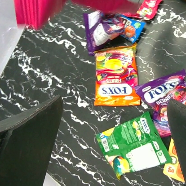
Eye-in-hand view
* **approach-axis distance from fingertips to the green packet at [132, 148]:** 0.079 metres.
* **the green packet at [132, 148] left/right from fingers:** Right: 0.046 metres.
